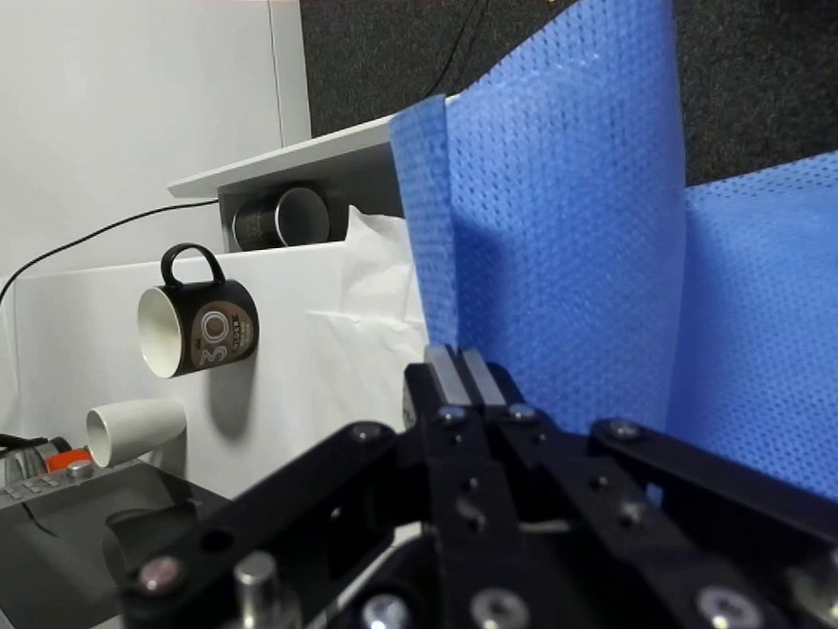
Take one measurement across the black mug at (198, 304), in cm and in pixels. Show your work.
True span ≈ 11.2 cm
Opposite edges: (138, 320), (248, 292)
Apparent span = √((248 - 138)² + (320 - 292)²) = 114 px
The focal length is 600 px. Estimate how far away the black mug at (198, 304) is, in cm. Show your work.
Distance = focal length × true span / apparent span = 600 × 11.2 / 114 = 58.9 cm
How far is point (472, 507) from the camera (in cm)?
9.1
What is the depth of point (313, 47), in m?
1.778
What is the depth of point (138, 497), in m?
0.704
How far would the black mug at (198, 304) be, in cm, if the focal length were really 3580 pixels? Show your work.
Distance = focal length × true span / apparent span = 3580 × 11.2 / 114 = 351.7 cm
